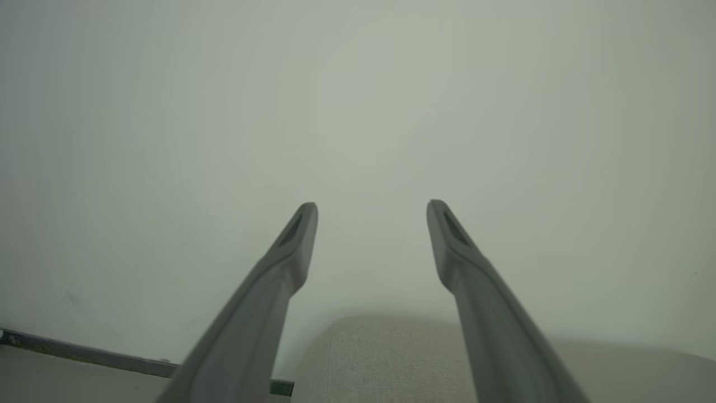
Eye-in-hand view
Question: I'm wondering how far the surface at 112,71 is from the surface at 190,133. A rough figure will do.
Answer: Close to 5 in.

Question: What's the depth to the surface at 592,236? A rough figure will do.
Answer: It's roughly 20 in from the lens.

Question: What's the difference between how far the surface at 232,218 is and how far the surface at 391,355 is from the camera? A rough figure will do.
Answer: The gap is 3 in.

